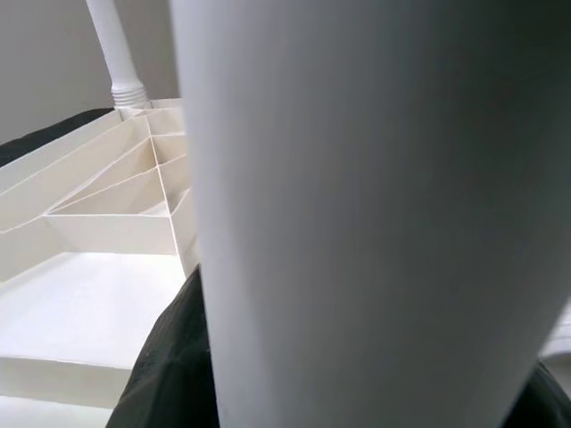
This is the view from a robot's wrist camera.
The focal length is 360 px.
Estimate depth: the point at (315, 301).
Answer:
About 6.2 centimetres.
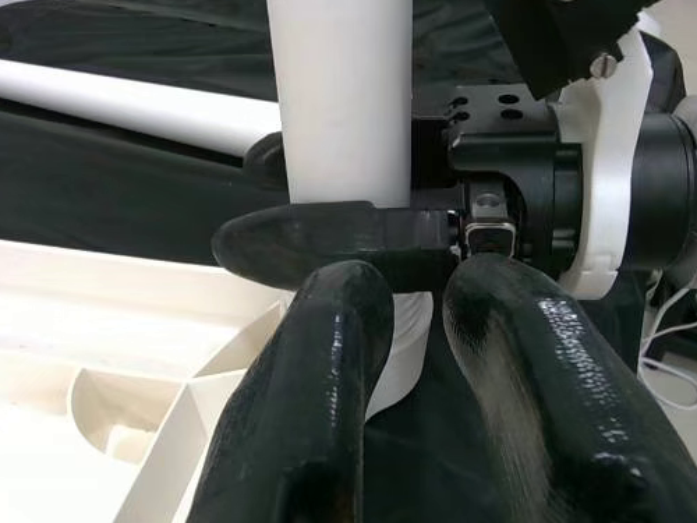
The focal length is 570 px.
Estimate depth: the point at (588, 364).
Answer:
About 6.3 centimetres.
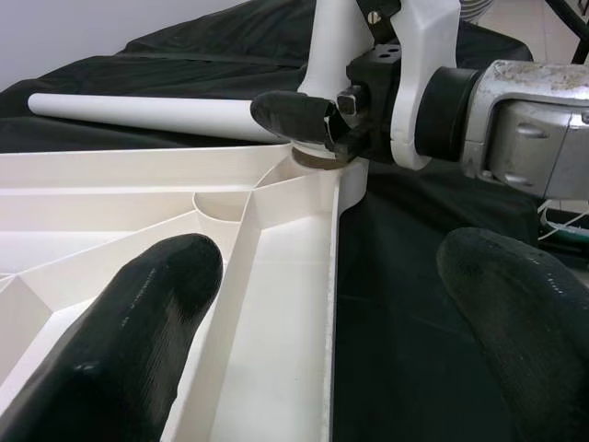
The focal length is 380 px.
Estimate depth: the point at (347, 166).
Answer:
About 22.8 centimetres.
